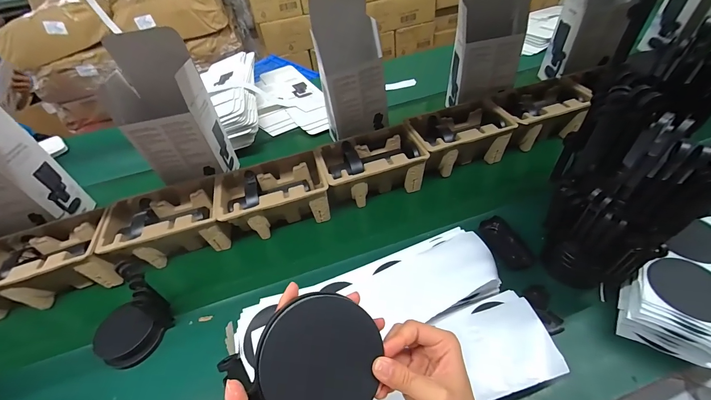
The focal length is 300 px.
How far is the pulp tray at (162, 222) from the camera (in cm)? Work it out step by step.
Opposite edges: (103, 258), (228, 222)
Actual size: about 27.6 cm
Apparent size = sqrt((228 - 103)^2 + (258 - 222)^2) = 130 px
Distance from the camera = focal length * actual size / apparent size = 300 * 27.6 / 130 = 63.7 cm
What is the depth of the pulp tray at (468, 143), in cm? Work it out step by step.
Opposite edges: (425, 148), (515, 121)
Actual size: about 22.8 cm
Apparent size = sqrt((515 - 425)^2 + (148 - 121)^2) = 94 px
Distance from the camera = focal length * actual size / apparent size = 300 * 22.8 / 94 = 72.8 cm
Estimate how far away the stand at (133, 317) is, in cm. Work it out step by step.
Opposite edges: (139, 265), (107, 364)
Actual size: about 17.1 cm
Apparent size = sqrt((139 - 107)^2 + (364 - 265)^2) = 104 px
Distance from the camera = focal length * actual size / apparent size = 300 * 17.1 / 104 = 49.3 cm
